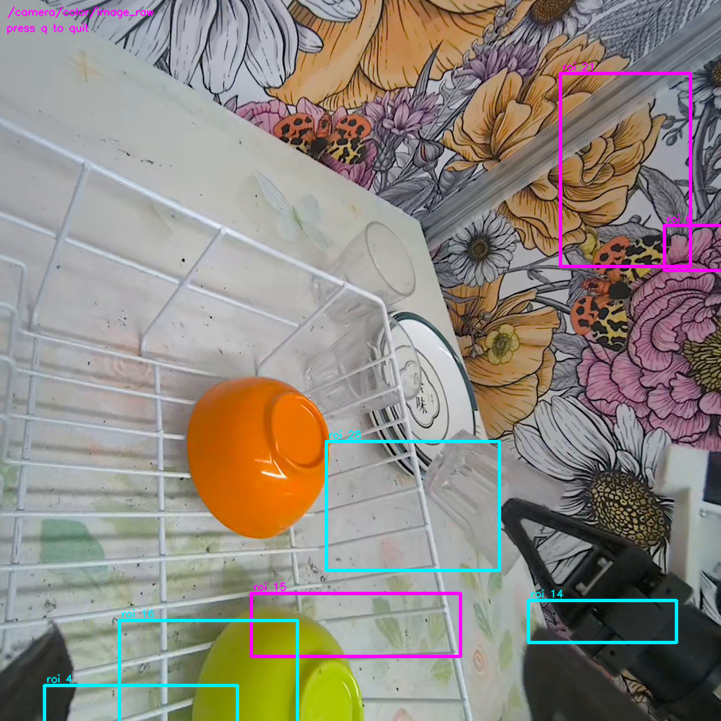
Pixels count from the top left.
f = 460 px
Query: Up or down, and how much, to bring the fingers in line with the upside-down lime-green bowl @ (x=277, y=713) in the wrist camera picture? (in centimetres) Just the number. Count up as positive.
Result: -17.0
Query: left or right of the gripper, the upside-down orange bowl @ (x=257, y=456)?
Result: left
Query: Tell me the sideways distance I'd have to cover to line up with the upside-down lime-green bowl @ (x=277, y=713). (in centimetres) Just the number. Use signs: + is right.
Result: -1.0
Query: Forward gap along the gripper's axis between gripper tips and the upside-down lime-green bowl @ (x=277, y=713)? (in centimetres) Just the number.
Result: 9.2
